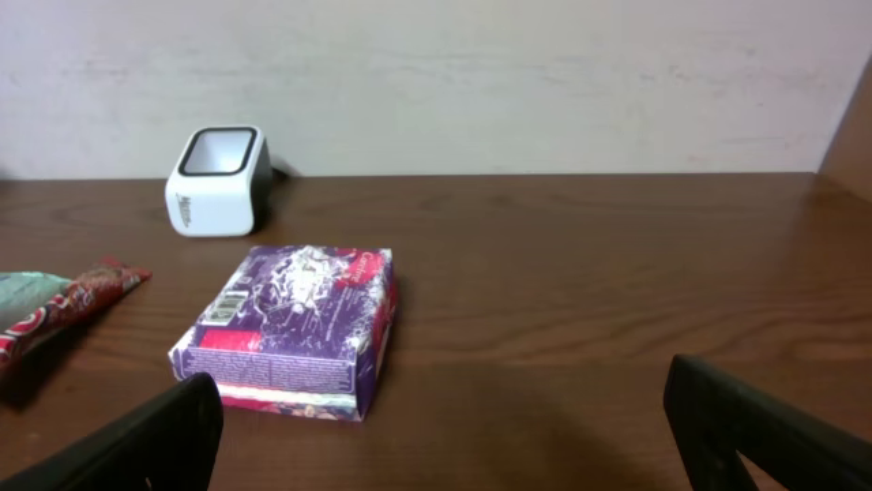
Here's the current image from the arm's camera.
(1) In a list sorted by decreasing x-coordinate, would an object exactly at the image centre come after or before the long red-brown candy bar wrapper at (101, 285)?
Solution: before
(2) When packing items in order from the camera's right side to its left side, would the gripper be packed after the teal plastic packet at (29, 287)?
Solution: no
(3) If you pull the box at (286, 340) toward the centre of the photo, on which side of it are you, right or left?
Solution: right
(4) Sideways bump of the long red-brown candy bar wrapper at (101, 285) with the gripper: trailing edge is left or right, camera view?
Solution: right
